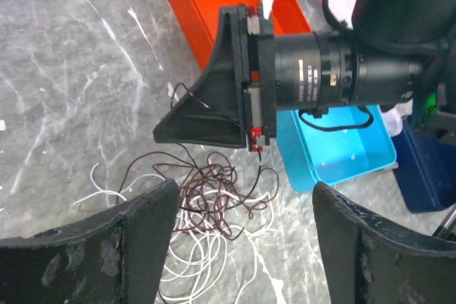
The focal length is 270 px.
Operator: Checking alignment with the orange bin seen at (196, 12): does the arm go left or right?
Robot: Left
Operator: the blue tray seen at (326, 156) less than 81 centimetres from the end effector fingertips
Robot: Yes
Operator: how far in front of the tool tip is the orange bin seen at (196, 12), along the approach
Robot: 27.7 centimetres
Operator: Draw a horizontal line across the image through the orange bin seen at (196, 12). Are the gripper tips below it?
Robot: Yes
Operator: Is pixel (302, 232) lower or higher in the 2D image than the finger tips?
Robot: Lower
